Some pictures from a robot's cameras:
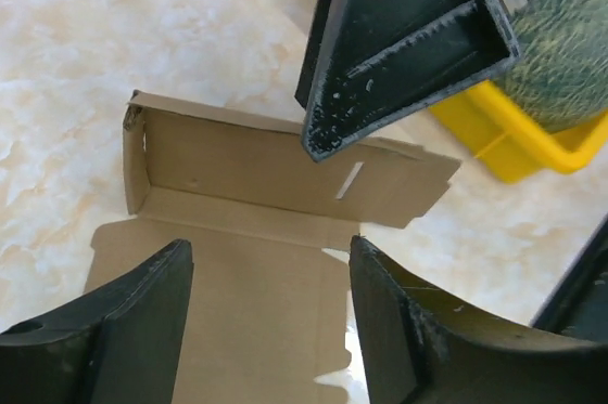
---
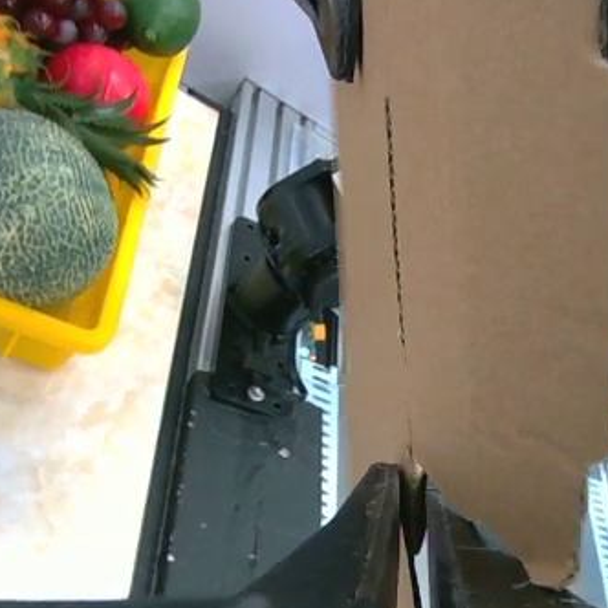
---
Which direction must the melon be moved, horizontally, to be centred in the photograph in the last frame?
right
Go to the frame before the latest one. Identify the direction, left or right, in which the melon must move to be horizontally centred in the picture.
left
